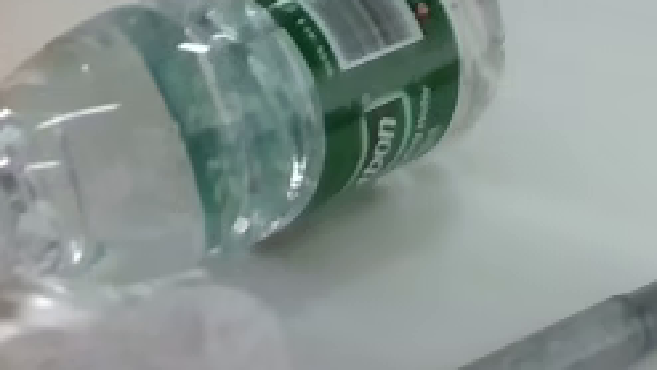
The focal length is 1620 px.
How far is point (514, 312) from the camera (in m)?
0.375
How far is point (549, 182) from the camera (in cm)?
43.5
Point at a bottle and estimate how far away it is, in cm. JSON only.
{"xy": [203, 115], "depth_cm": 32.7}
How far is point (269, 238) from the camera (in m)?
0.384
